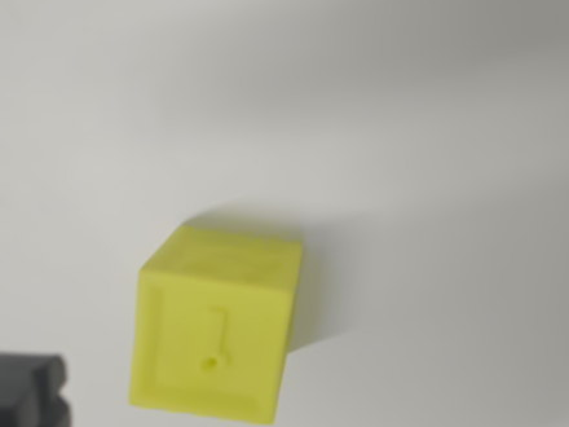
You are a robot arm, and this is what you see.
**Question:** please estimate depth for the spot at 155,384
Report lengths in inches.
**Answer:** From the viewpoint of this photo, the spot at 155,384 is 9.8 inches away.

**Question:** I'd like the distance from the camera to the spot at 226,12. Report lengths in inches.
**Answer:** The estimated depth of the spot at 226,12 from the camera is 10.1 inches.

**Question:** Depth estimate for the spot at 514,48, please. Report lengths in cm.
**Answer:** Seen from the camera, the spot at 514,48 lies at a depth of 25.2 centimetres.

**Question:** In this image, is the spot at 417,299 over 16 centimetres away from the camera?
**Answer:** yep

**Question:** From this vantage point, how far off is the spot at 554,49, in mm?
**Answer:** The camera is separated from the spot at 554,49 by 250 millimetres.

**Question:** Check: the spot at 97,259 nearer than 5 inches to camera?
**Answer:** nope

